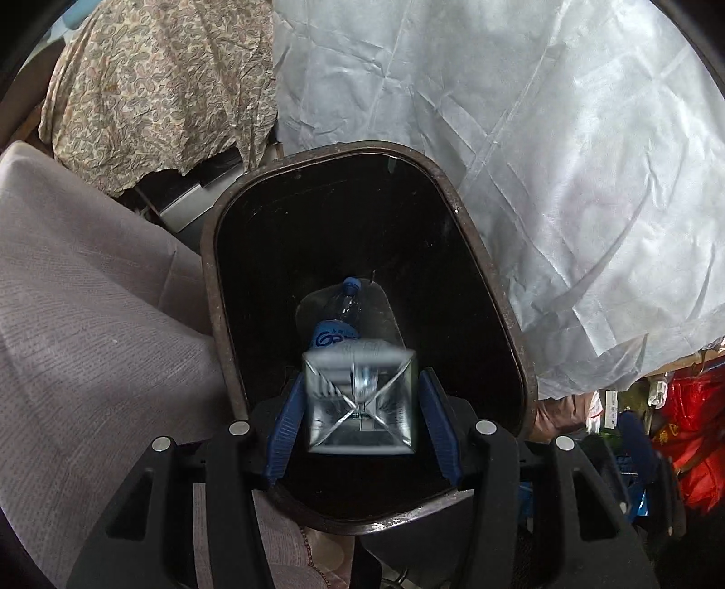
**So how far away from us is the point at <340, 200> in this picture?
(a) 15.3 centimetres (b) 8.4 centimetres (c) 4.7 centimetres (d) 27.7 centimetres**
d

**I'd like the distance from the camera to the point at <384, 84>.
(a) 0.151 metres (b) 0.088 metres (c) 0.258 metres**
c

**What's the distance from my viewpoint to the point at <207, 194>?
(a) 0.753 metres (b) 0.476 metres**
a

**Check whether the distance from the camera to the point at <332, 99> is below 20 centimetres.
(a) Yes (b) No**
b

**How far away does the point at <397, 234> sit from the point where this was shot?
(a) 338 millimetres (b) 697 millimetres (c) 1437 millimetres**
a

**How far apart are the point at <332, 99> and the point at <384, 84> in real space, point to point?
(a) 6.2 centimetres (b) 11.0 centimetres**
b

